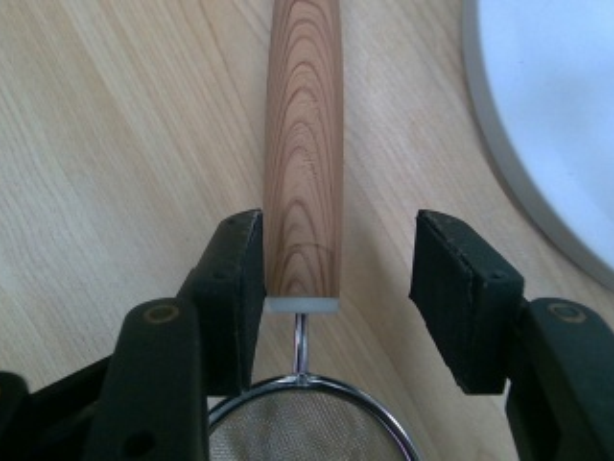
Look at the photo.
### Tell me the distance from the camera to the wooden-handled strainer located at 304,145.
around 4.8 in

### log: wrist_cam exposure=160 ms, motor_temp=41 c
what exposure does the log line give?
160 ms

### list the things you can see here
strainer, black gripper fingers, pale round plate-like object, wooden surface

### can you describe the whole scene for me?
a mesh strainer with a wood-grain handle is lying on a light wooden surface, with the handle between two black gripper fingers. part of a smooth, pale round object, maybe a plate, shows at the upper right.

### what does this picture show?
it shows a black gripper with its fingers open around the wooden handle of a mesh strainer on a light wood surface.

